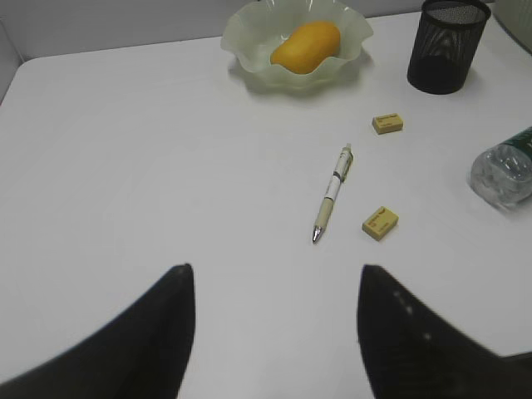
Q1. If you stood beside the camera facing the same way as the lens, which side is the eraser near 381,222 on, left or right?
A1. Right

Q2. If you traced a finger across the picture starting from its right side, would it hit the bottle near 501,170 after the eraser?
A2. No

